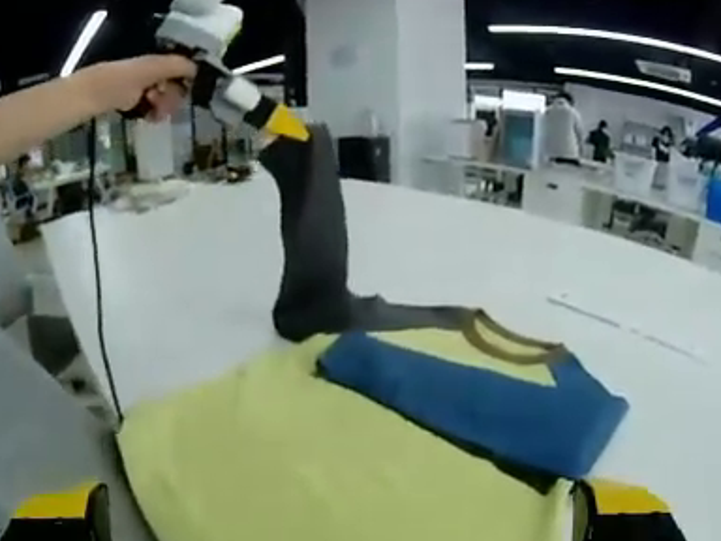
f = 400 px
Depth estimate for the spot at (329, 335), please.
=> approximately 46.5 cm
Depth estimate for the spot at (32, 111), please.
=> approximately 23.9 cm
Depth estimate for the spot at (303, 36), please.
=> approximately 333.4 cm
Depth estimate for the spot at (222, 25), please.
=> approximately 30.5 cm
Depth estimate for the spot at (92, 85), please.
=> approximately 26.8 cm
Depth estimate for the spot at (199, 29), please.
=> approximately 29.3 cm
